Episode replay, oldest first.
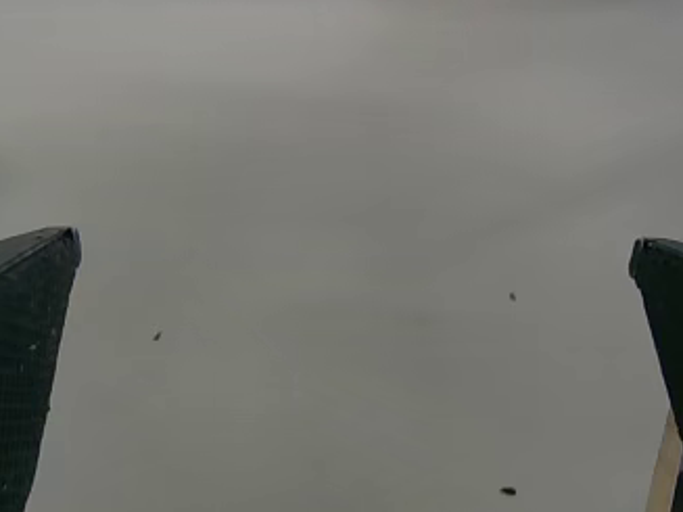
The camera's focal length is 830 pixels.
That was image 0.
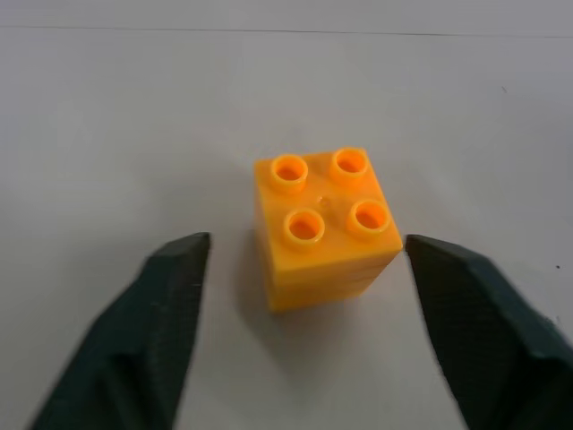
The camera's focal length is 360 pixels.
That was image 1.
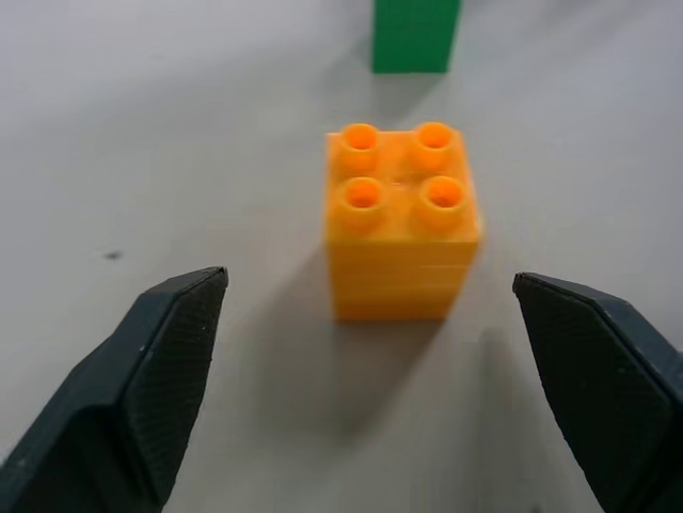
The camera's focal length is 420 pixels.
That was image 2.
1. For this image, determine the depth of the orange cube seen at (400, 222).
8.8 centimeters
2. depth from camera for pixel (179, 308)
7.3 centimeters
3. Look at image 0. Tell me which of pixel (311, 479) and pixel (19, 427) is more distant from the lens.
Pixel (311, 479)
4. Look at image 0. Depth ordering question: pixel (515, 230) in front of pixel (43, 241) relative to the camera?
No
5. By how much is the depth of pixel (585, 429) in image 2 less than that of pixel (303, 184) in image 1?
2.6 centimeters
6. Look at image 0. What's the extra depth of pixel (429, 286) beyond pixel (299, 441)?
3.5 centimeters
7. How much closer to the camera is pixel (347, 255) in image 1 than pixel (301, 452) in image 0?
7.0 centimeters
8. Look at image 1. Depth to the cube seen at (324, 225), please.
9.4 centimeters
